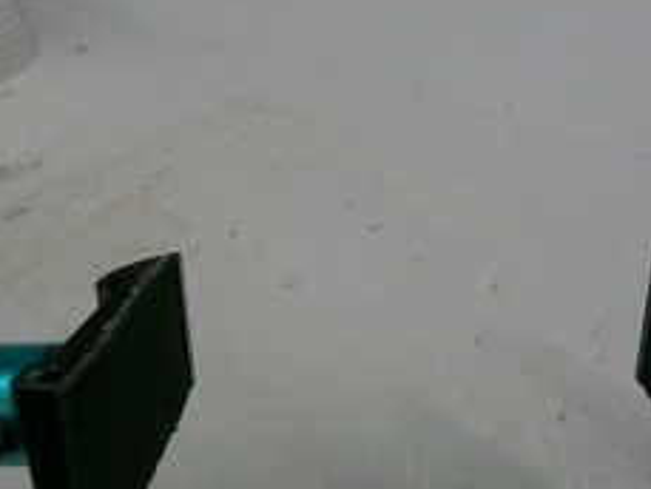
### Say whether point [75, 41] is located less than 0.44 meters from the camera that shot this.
yes

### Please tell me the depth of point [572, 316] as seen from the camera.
approx. 0.16 meters

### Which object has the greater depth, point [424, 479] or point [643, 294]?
point [643, 294]

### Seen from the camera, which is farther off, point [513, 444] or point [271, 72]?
point [271, 72]

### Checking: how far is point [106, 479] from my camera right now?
approx. 0.07 meters

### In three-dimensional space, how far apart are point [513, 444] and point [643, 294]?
approx. 0.06 meters

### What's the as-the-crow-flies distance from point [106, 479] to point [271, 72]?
approx. 0.24 meters

